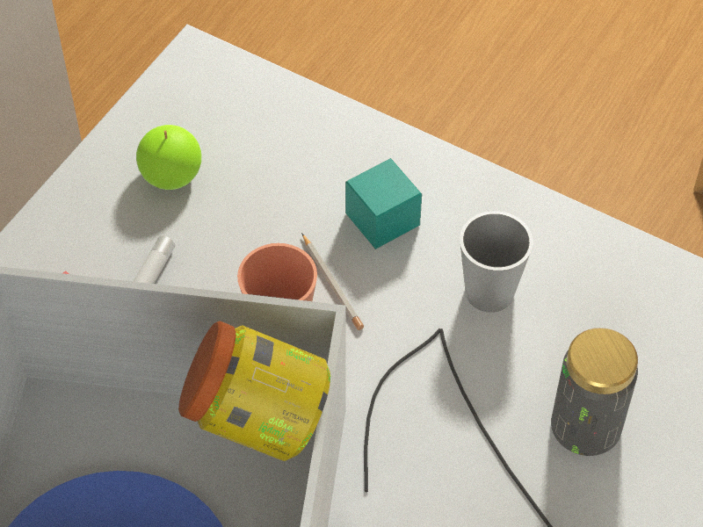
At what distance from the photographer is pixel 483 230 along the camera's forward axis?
149.5cm

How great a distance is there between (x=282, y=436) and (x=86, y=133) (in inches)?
51.31

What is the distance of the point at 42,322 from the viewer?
4.565 ft

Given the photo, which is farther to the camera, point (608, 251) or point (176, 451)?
point (608, 251)

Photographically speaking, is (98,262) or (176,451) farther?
(98,262)

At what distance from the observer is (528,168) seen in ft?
7.92

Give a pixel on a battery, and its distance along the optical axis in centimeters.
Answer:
(155, 260), 153.1 centimeters

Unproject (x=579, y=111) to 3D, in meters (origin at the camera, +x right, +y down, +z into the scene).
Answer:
(0.350, -0.233, 2.477)

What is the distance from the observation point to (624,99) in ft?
8.17

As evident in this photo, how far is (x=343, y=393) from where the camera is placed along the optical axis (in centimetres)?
139.9

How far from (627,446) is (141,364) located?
0.44m

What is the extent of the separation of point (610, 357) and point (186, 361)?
366mm

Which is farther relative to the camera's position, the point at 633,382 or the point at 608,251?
the point at 608,251

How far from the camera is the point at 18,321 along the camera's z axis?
139.5 cm

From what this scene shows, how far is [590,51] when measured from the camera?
2.55 metres

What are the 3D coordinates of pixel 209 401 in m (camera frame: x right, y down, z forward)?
(-0.108, 0.105, 1.225)

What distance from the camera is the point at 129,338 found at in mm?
1394

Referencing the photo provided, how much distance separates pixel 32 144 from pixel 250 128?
428 mm
